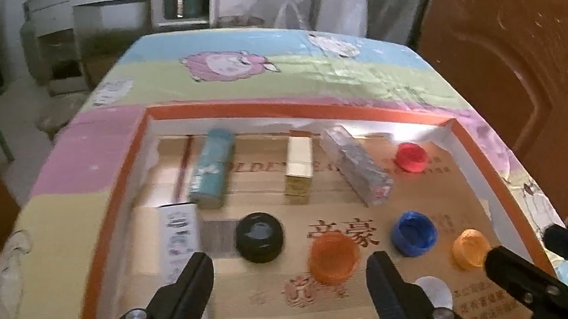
If arms enter from the left and right edges of the photo and the nearer arm always does the grasp, should the left arm take the blue cap located at [414, 235]? Answer: no
Sweeping the blue cap located at [414, 235] farther from the black cap located at [259, 231]: fingers go on which side of the blue cap located at [414, 235], left or right, in the camera view? Answer: left
